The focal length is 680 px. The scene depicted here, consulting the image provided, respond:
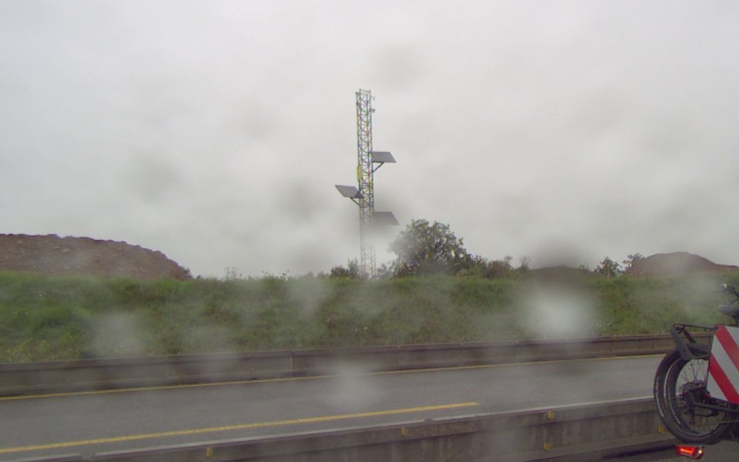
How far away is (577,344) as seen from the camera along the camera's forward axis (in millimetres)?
4542

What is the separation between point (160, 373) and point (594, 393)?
850 cm

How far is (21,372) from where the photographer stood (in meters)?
10.5

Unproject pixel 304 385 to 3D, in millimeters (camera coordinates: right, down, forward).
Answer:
(-1024, 2357, 10709)

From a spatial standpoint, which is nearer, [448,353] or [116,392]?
[116,392]

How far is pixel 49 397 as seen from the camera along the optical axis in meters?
10.3

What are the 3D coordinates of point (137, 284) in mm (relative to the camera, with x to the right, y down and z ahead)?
(-6674, 1507, 19889)

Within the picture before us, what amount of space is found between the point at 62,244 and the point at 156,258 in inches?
168

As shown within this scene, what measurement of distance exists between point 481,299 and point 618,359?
1987 centimetres

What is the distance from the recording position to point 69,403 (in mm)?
10689

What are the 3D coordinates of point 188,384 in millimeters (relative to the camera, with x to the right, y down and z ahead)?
(-3004, 2469, 11342)

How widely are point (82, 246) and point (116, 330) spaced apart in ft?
46.4

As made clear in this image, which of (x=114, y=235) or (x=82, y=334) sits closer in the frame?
(x=82, y=334)

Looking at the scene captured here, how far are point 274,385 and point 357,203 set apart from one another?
84.8 ft

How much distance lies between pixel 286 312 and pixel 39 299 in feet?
21.5

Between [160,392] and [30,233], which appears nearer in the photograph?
[160,392]

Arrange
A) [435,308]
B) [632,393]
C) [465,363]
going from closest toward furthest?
[632,393], [465,363], [435,308]

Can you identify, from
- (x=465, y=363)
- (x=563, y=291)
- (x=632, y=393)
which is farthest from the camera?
(x=563, y=291)

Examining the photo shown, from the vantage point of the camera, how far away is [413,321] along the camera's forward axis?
70.1 feet

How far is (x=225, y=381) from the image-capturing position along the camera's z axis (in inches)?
460

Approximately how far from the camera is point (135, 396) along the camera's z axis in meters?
9.70

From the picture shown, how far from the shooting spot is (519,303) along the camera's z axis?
80.5ft

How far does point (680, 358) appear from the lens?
4440 millimetres
